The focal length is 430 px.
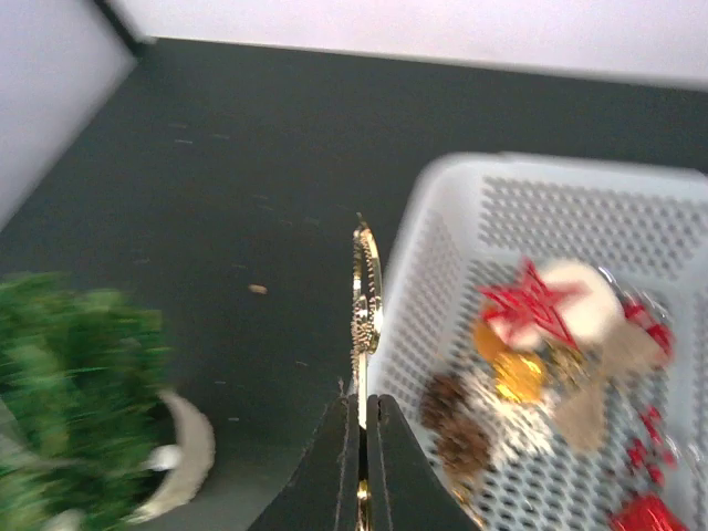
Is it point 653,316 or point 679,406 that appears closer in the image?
point 679,406

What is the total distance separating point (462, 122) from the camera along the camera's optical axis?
52.6cm

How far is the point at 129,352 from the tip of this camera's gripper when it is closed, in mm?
219

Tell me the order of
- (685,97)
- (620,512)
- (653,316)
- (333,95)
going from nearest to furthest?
(620,512)
(653,316)
(685,97)
(333,95)

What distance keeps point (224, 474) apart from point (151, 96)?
587 millimetres

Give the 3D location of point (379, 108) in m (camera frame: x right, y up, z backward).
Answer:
(0.040, 0.207, -0.567)

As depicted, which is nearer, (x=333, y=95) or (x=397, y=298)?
(x=397, y=298)

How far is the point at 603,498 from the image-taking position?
12.75 inches

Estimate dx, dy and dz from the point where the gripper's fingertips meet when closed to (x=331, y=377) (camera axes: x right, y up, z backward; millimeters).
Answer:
(-20, -74, -325)

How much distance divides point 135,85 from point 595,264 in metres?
0.732

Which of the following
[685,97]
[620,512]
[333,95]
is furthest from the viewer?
[333,95]

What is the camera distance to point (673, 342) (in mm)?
359

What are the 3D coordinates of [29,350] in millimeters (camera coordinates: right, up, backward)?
(-163, -42, -218)

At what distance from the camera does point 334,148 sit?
55.3 centimetres

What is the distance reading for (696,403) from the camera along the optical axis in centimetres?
32.6

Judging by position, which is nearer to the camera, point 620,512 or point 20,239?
point 620,512

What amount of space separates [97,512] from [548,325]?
34.6 centimetres

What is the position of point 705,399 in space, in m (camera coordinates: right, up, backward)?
(0.266, -0.100, -0.321)

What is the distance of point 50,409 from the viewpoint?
21.6 centimetres

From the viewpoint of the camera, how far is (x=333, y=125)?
572mm

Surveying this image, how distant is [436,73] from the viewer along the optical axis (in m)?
0.573

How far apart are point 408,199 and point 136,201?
1.224ft

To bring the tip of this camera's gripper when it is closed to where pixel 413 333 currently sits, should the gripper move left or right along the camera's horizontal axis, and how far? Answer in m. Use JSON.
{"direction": "right", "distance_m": 0.049}

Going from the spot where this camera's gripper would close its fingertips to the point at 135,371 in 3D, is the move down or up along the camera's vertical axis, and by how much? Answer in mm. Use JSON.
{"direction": "down", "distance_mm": 31}

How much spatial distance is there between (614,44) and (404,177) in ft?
0.884

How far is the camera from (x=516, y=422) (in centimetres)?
35.8

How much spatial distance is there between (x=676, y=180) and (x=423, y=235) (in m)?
0.191
